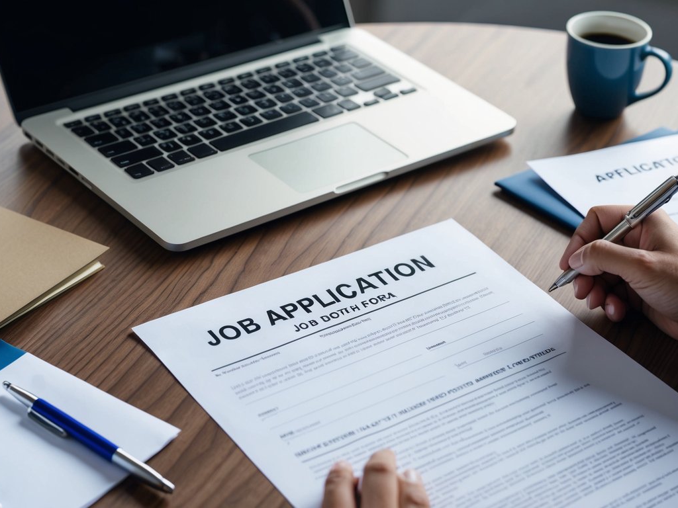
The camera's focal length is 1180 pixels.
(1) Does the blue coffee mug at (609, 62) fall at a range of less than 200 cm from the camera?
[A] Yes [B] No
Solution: A
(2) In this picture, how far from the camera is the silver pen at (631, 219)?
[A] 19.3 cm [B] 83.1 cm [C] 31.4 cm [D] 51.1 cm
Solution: B
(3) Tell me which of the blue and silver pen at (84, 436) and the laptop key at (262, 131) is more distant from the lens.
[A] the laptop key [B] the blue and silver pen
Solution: A
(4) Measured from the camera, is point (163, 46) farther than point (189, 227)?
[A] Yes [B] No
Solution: A
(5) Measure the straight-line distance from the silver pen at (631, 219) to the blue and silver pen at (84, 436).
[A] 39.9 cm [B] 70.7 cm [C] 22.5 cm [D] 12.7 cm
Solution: A
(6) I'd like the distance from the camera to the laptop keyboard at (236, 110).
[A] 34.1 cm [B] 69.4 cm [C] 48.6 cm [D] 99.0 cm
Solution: D
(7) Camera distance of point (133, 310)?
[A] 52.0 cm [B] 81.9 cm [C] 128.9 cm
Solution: B
